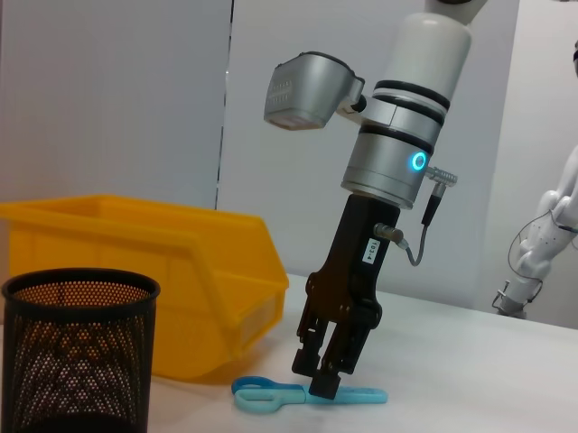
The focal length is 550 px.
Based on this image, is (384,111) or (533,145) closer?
(384,111)

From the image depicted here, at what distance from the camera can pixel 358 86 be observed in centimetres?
38.5

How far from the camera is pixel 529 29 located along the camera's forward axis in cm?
233.0

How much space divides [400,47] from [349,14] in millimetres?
421

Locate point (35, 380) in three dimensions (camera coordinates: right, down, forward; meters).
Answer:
(-0.127, 0.083, 0.284)

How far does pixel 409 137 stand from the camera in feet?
1.294

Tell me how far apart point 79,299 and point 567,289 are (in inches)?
95.61

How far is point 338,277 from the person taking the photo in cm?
40.5

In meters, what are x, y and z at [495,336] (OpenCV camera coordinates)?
(0.242, 0.135, 0.632)

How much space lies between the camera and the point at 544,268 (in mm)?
1894

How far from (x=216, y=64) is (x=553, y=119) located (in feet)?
6.474

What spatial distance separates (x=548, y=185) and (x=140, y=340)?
2.417m

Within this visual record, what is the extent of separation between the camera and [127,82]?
647 millimetres

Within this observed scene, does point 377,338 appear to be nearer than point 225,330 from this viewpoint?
No

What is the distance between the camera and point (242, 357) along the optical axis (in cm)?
49.9

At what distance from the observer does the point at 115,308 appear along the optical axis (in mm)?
283

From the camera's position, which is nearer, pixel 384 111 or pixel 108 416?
pixel 108 416

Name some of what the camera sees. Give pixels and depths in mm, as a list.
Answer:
- scissors (307, 393): 427 mm
